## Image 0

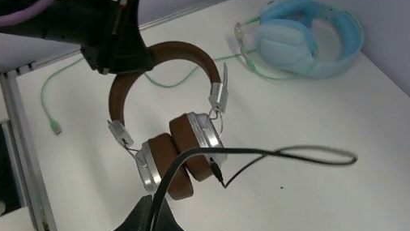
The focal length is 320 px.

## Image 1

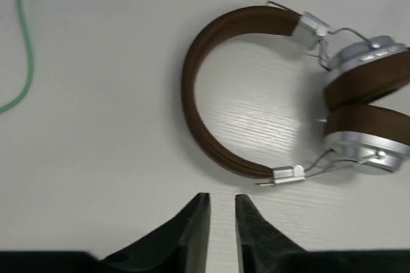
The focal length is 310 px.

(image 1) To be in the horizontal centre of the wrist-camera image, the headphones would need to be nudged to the left.
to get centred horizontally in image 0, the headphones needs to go left.
